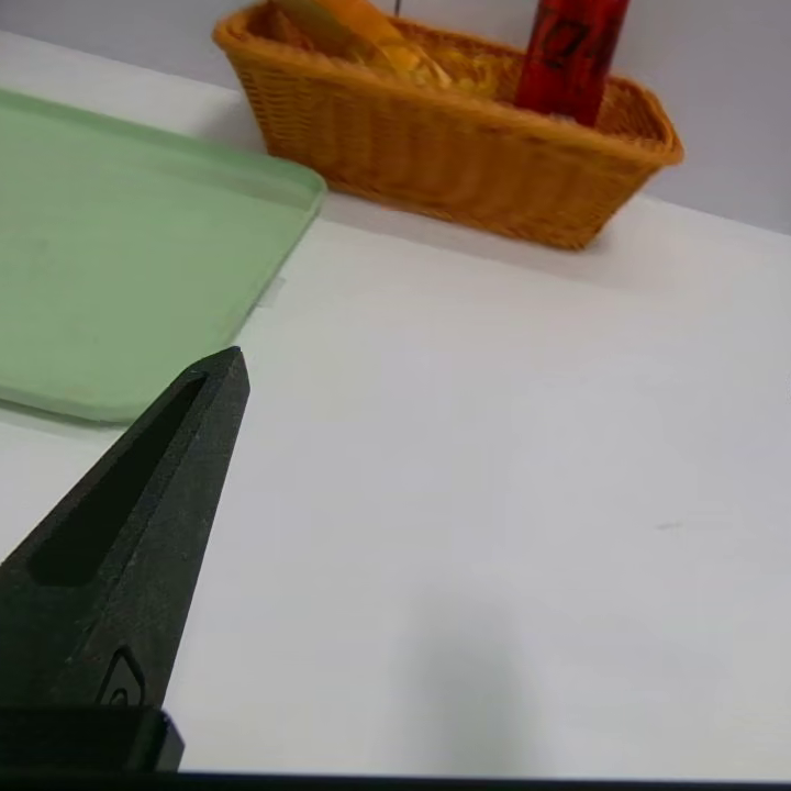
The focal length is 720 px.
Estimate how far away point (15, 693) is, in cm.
6.0
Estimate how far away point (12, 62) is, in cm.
52.9
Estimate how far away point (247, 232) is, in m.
0.399
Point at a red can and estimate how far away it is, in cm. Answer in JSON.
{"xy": [561, 62], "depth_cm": 44.4}
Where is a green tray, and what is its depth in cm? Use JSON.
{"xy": [19, 248], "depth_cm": 33.6}
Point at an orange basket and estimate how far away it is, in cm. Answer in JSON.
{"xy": [468, 160], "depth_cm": 43.7}
